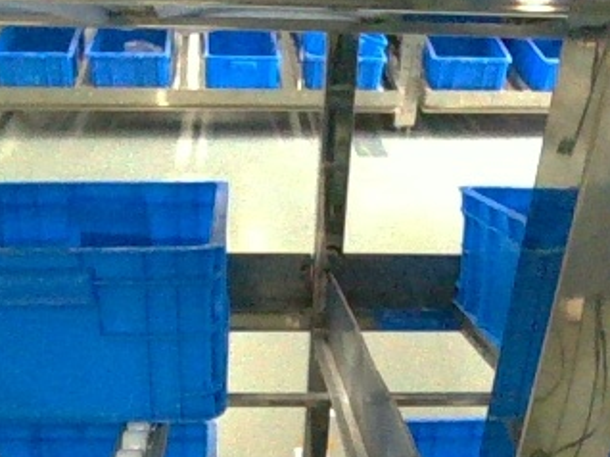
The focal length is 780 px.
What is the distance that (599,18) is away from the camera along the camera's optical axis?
0.798 feet

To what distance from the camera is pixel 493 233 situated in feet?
3.18

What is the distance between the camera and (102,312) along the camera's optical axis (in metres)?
0.65

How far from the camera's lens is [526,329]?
292 mm

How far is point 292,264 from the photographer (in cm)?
110.0

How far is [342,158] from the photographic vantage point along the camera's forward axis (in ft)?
3.33

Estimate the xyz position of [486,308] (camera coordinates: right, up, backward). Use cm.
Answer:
(23.2, -10.3, -99.4)

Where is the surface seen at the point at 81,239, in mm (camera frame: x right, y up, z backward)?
(-305, -15, -1064)

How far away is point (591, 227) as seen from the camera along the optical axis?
0.26 meters

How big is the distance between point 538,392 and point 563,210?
0.230ft

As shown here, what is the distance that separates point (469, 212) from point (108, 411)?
1.900 feet

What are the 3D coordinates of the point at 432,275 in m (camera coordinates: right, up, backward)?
(0.182, -0.068, -1.114)

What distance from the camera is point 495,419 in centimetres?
32.8

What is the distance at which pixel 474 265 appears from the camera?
3.391 feet
